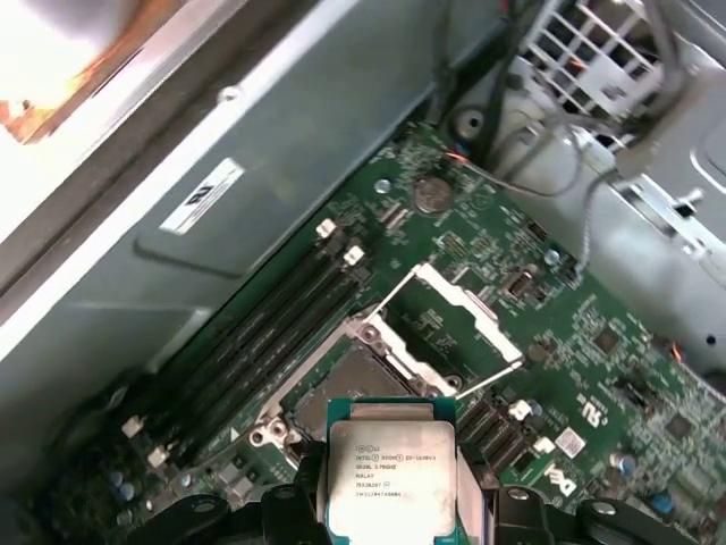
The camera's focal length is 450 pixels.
[INFO] straight-line distance the surface at (162, 302) to the surface at (675, 270): 27.6 centimeters
[INFO] the surface at (529, 50) depth estimate: 24.4 centimeters
[INFO] the surface at (535, 426) depth from viewpoint: 22.1 centimeters
[INFO] the surface at (567, 243) depth: 26.2 centimeters
